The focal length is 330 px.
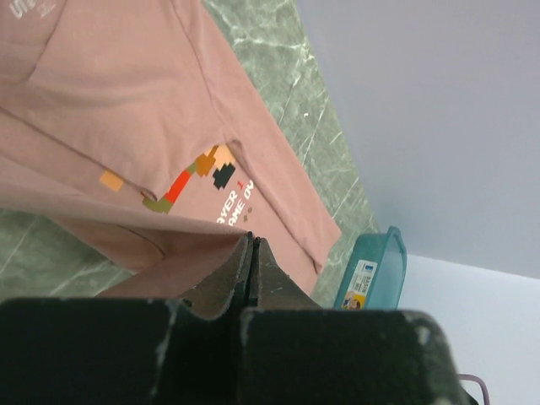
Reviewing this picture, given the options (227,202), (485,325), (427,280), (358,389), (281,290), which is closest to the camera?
(358,389)

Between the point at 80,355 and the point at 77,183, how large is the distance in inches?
11.69

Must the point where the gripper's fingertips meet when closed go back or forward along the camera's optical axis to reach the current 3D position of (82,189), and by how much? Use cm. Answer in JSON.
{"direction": "forward", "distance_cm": 14.0}

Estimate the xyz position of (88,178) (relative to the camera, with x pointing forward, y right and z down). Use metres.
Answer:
(0.292, -0.161, -0.023)

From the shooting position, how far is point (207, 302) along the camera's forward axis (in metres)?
0.076

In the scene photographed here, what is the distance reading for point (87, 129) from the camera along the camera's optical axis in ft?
0.928

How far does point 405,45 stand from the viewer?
49.3 cm

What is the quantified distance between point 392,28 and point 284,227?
0.344 metres

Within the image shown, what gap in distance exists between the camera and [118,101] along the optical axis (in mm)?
299

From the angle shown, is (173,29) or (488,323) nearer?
(173,29)

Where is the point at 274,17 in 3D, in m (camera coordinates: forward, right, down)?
(0.479, 0.009, -0.274)

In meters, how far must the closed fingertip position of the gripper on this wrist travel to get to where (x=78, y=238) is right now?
0.210

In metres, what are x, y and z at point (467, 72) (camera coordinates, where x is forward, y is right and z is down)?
(0.483, 0.293, -0.195)

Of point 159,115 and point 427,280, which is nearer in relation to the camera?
point 159,115

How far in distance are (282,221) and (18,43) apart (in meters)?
0.398

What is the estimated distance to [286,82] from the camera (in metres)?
0.521

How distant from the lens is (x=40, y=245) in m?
0.271

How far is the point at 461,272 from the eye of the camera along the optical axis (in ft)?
2.974

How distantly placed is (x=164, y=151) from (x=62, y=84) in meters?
0.110

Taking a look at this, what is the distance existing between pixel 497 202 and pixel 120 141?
2.305 ft

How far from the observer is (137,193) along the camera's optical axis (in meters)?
0.332

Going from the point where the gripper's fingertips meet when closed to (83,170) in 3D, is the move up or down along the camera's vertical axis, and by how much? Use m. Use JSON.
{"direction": "up", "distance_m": 0.047}

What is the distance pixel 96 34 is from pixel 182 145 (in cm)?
12.6

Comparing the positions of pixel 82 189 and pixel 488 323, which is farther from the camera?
pixel 488 323

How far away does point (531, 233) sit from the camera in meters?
0.689

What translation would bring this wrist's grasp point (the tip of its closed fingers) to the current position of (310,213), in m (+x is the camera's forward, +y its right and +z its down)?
(0.465, 0.084, -0.002)

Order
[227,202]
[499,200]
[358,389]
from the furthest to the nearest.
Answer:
[499,200] → [227,202] → [358,389]
